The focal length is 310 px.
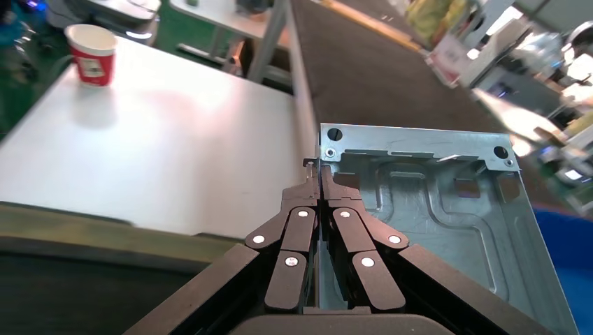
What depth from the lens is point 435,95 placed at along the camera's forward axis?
0.776m

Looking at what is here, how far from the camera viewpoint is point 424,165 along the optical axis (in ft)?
0.589

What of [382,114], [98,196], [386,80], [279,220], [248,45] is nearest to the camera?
[279,220]

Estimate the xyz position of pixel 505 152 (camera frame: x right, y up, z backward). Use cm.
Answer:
(11.8, 1.1, -17.3)

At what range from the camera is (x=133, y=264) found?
40.6cm

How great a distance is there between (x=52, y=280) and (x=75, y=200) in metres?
0.155

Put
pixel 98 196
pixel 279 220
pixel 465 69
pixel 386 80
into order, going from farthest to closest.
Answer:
pixel 465 69, pixel 386 80, pixel 98 196, pixel 279 220

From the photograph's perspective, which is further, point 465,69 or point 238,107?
point 465,69

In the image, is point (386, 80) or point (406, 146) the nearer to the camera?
point (406, 146)

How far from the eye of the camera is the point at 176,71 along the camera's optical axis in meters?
0.812

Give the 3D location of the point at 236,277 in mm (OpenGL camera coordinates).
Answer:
(-18, -30, -86)

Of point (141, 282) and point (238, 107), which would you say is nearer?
point (141, 282)

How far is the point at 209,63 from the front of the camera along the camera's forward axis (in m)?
2.307

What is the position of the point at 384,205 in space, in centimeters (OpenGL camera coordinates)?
(4.9, -2.0, -17.4)

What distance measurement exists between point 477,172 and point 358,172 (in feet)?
0.225

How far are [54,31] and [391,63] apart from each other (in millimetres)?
2158

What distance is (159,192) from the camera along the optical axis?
1.793 ft

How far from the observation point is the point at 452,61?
1.015 m

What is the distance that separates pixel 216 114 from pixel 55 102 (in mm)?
319

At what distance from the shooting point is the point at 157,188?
0.552 metres

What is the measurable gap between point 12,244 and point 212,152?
360 millimetres

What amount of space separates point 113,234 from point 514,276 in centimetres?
45.7

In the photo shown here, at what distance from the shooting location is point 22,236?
383 mm
